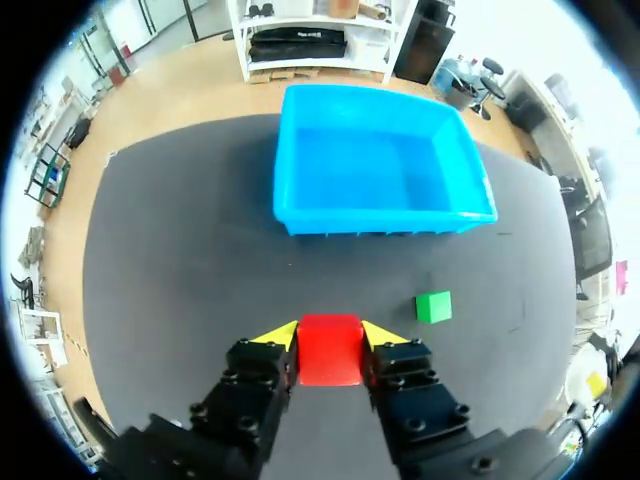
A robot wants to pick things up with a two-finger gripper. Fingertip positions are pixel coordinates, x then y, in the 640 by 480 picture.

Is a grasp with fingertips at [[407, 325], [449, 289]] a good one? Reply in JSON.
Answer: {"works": true}

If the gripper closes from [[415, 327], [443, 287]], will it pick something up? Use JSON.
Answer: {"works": true}

